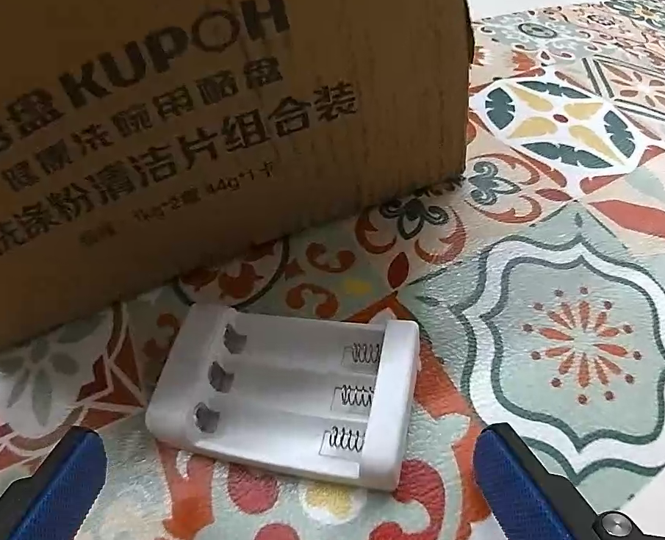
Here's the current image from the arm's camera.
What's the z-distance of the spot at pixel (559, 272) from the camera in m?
About 0.148 meters.
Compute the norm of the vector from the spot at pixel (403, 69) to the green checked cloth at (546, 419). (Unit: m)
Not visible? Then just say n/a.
n/a
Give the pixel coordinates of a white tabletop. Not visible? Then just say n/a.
n/a
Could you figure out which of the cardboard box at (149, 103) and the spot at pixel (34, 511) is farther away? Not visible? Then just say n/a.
The cardboard box at (149, 103).
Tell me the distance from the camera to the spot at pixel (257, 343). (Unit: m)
About 0.138 meters.
